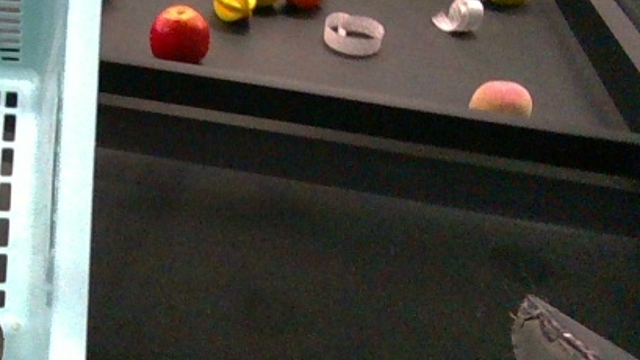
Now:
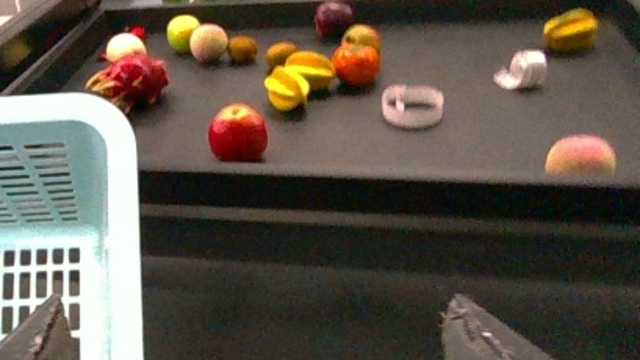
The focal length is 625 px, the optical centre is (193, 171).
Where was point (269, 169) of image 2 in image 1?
[210, 72]
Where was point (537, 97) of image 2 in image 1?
[470, 42]
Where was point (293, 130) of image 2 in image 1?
[235, 41]
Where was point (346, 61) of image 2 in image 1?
out of view
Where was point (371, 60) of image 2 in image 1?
out of view
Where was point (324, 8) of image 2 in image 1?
out of view
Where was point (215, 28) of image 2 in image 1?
out of view
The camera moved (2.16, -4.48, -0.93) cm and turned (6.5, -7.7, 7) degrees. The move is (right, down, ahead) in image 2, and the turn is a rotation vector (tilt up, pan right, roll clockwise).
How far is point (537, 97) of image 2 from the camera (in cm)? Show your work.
Same point in image 1: (470, 42)
Lens distortion: small
With the camera's turn undone = (470, 42) rotated by (-6.5, 7.7, -7) degrees = (555, 69)
Disparity in y = 69 − 97 = -28 px
Pixels from centre = 69 − 171 = -102 px
Depth = (focal length × move down − pixels from centre × move ahead) / disparity = (625 × (-4.48) − (-102) × (-0.93)) / (-28) = (-2800 − 94.86) / (-28) = -2894.86 / (-28) = 103.4 cm
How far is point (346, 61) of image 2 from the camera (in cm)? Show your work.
Same point in image 1: out of view, so can't triangulate
Estimated depth ≈ 112.8 cm
